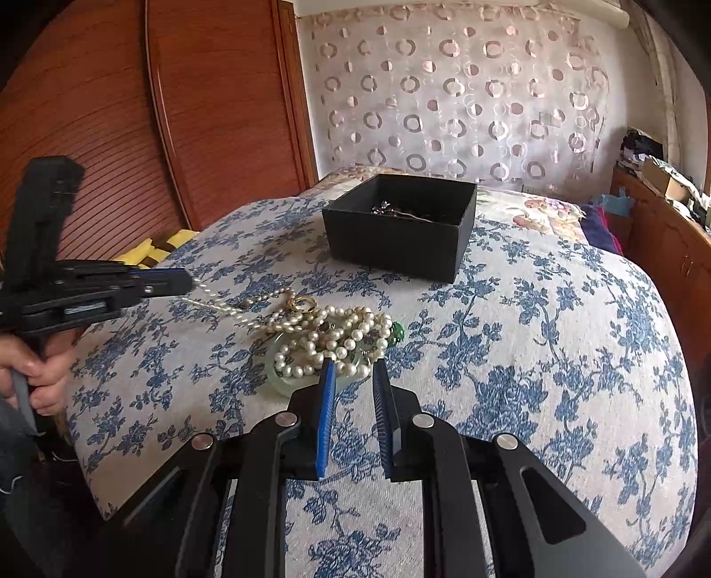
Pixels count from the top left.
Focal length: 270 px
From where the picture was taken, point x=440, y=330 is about 19.2 centimeters away.
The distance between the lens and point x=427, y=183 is 29.5 centimeters.
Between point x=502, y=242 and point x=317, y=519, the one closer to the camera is point x=317, y=519.
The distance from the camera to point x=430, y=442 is 7.0 centimeters.
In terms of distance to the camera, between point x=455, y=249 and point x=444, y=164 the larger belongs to point x=444, y=164.
